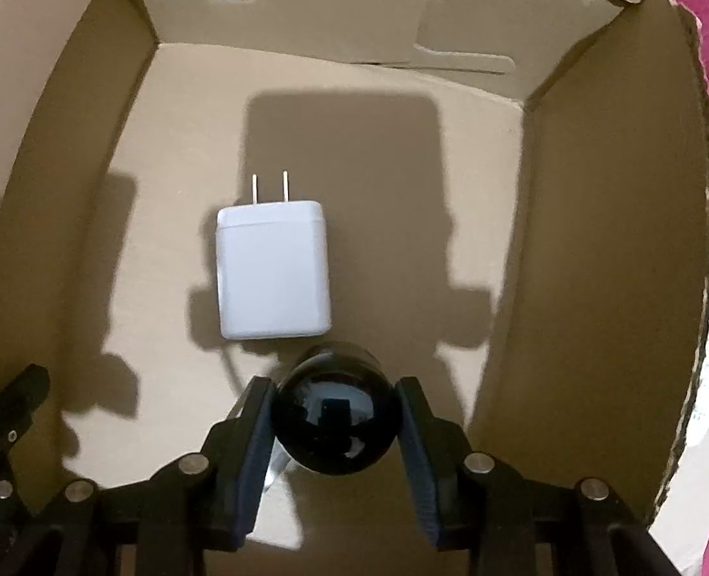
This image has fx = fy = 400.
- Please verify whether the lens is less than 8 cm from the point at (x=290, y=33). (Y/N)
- N
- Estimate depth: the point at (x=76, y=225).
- 15.2 cm
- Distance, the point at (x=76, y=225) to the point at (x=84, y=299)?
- 3.7 cm
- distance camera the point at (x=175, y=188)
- 16.8 cm
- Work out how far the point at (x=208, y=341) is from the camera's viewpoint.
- 16.4 cm
